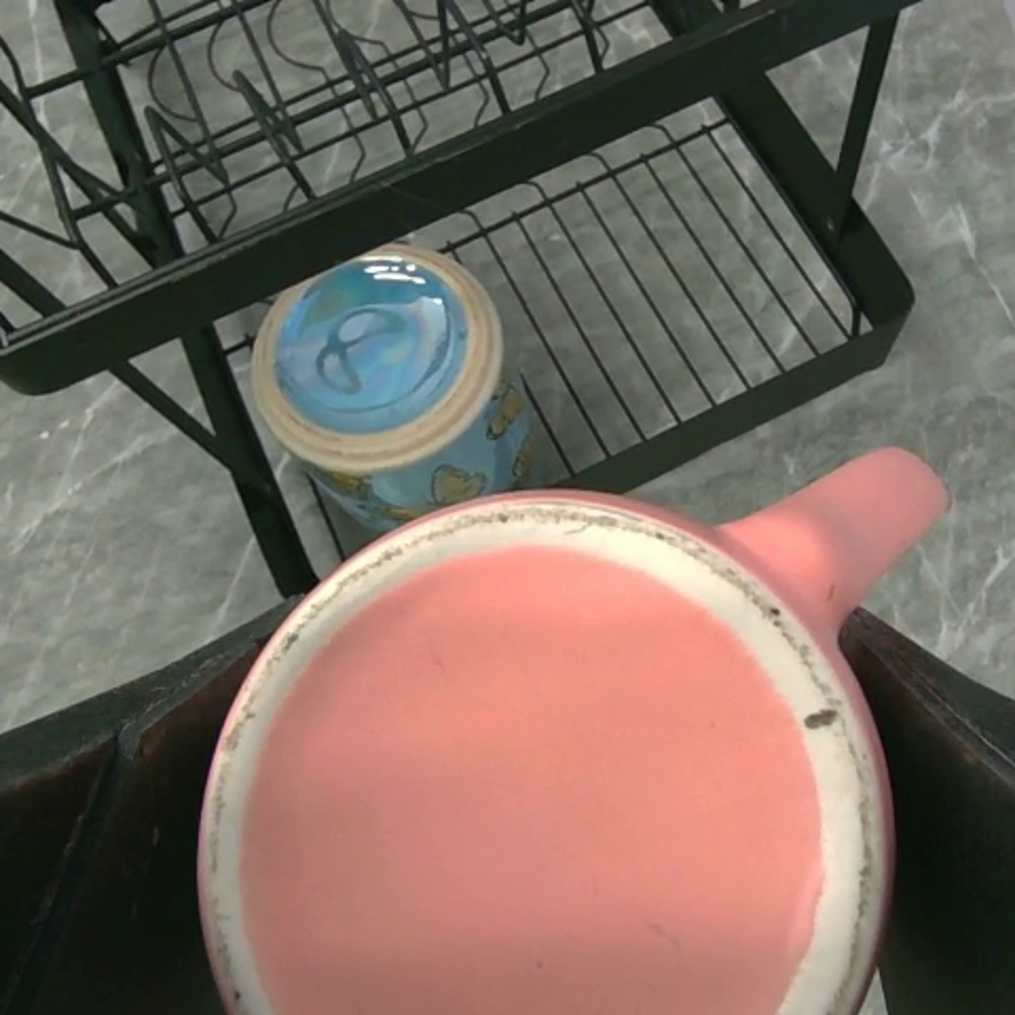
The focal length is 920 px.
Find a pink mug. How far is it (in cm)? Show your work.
Position in the image: (546, 804)
Endpoints: (223, 731), (874, 731)
Apparent size = 874 − 223 = 651 px
True size ≈ 5.7 cm
Depth = focal length × true size / apparent size = 920 × 5.7 / 651 = 8.1 cm
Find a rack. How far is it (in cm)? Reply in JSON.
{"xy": [565, 138], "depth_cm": 20.5}
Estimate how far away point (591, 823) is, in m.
0.08
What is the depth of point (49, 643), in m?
0.42
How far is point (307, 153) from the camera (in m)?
0.49
